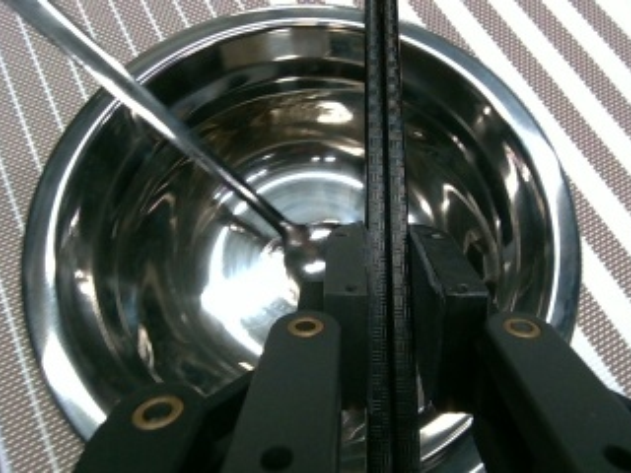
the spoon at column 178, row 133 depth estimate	5.0 inches
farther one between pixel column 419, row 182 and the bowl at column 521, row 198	Pixel column 419, row 182
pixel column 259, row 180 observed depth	6.3 inches
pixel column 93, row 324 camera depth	4.3 inches
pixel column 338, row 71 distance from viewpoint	5.4 inches
